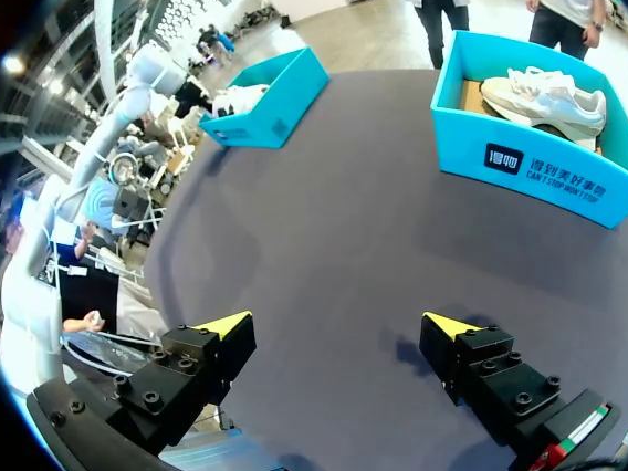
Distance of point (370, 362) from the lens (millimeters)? Approx. 303mm
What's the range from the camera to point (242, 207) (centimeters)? Approx. 58.0cm
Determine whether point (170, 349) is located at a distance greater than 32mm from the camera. Yes
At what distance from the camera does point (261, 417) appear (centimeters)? Approx. 35.2cm
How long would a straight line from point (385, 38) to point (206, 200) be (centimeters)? Approx. 293.6cm
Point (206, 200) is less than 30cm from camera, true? No
